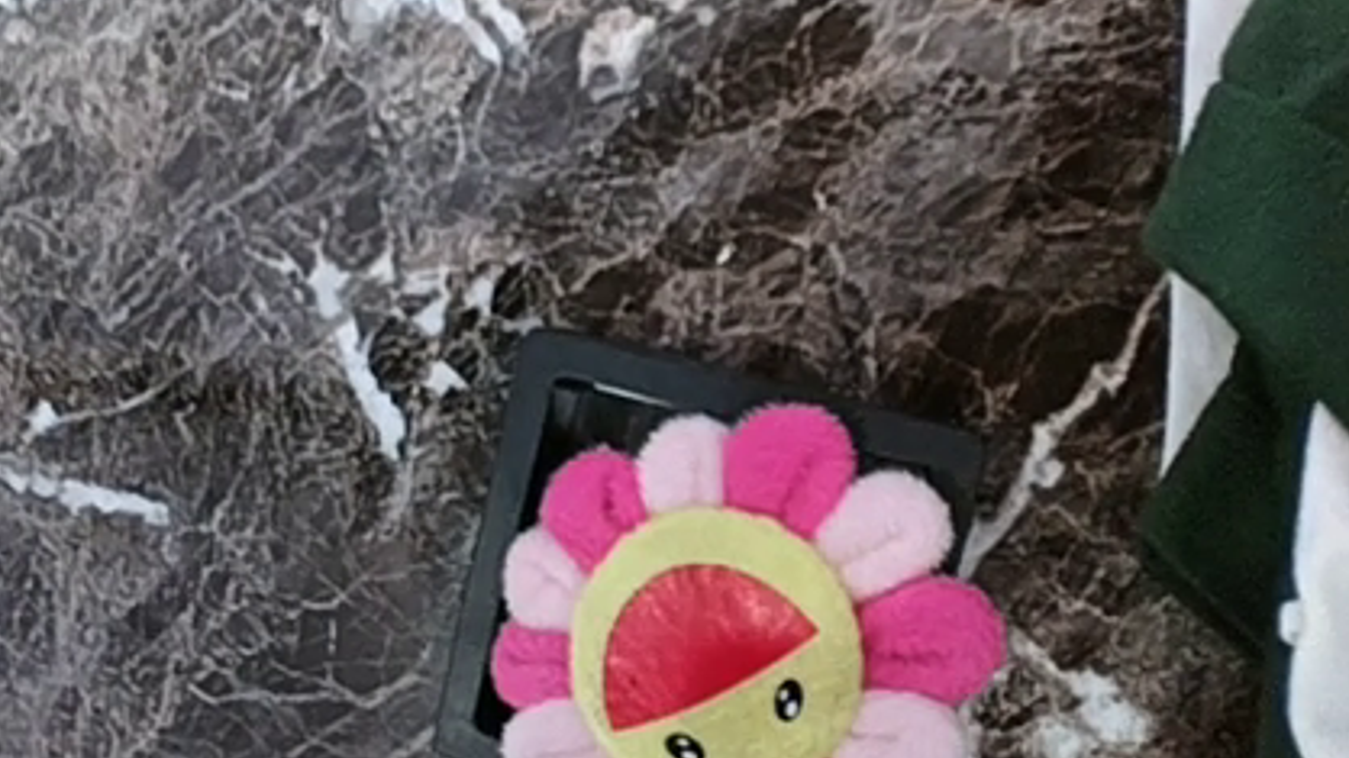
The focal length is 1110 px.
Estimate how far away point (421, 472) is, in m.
0.187
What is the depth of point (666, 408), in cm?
16.0
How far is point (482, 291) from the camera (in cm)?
18.7
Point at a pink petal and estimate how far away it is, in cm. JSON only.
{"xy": [931, 633], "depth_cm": 13.7}
